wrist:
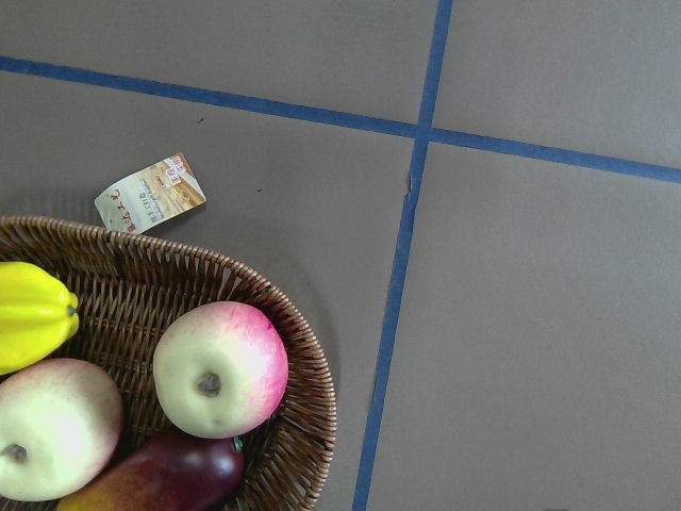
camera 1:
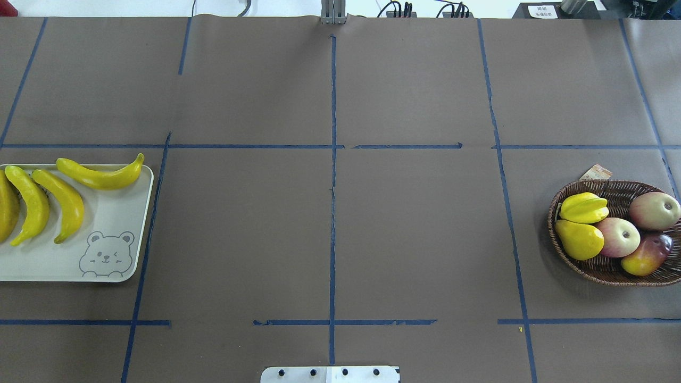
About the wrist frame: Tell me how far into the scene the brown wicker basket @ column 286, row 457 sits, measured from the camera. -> 339 millimeters or so.
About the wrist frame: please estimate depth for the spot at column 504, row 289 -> 357 millimeters from the camera.
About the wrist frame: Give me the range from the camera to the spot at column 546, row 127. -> I'd estimate 353 millimeters.
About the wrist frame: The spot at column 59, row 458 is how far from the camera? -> About 272 millimeters from the camera.
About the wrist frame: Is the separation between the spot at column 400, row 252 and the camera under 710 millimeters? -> yep
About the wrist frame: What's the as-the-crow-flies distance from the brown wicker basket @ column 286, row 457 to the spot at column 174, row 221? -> Around 182 millimeters.
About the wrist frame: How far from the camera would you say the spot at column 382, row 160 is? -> It's about 353 millimeters away.
